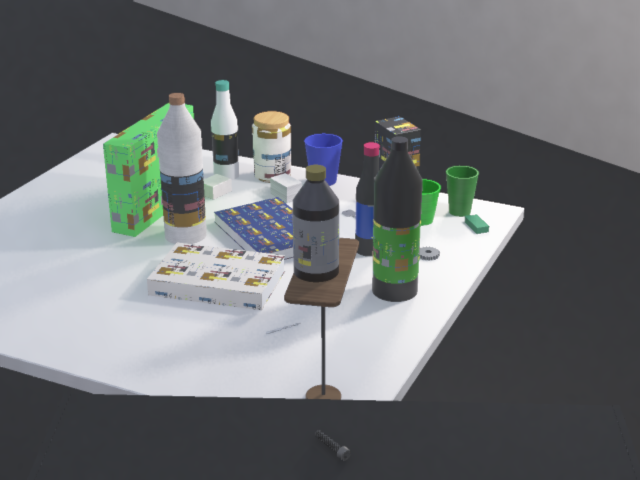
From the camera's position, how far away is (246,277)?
6.798 feet

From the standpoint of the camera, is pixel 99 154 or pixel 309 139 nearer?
pixel 309 139

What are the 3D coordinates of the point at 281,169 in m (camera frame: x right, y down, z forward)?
(-0.089, -0.163, 2.531)

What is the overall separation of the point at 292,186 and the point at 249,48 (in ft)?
12.72

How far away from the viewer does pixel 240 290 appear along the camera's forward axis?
202.8 centimetres

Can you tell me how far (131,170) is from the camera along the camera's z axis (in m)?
2.24

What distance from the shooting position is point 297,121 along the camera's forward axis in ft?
16.93

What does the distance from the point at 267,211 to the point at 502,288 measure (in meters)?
1.59

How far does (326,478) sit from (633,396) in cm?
234.6

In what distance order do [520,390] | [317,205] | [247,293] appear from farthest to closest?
[520,390]
[247,293]
[317,205]

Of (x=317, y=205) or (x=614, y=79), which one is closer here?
(x=317, y=205)

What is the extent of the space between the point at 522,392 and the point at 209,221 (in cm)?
127.5

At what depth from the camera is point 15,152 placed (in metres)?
4.83

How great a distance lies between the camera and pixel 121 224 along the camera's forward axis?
230.1 centimetres

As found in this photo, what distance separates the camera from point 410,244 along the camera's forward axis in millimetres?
2010

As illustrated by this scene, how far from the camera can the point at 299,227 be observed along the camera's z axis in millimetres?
1601

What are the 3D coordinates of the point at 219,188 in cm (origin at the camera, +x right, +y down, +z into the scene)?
(-22.7, -11.6, 246.7)
